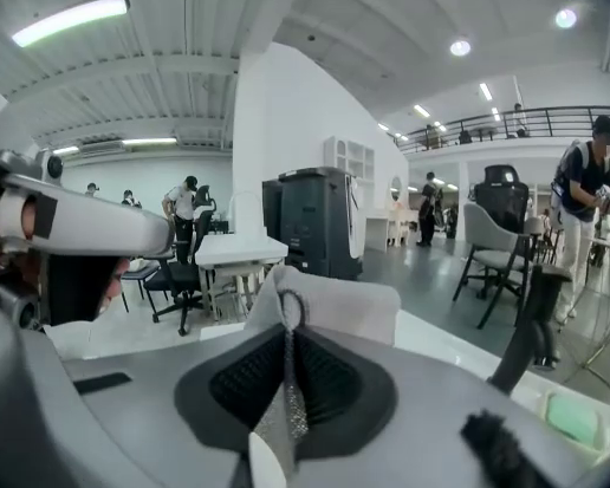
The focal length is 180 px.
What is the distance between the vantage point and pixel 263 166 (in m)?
1.446

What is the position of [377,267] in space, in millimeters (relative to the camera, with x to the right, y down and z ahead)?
(894, 293, 2111)

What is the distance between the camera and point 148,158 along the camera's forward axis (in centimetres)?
308.1

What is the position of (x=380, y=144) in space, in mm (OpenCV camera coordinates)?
(1536, -1989, 3175)

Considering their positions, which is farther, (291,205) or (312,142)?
(312,142)

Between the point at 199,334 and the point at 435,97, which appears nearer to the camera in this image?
the point at 199,334

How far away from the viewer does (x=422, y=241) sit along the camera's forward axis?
357.9 cm

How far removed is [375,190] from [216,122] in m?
3.324

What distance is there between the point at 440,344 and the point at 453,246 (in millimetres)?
4387

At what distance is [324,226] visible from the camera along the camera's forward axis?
1326mm

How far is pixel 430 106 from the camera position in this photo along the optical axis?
4.574 m

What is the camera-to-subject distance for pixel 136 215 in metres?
0.074

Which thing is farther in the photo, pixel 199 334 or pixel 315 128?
pixel 315 128

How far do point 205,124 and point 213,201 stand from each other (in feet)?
8.332

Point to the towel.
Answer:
(326,305)

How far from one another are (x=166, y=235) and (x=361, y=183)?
313.5 centimetres

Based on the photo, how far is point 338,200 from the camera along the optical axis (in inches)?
54.33

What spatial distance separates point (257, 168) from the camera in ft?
4.675
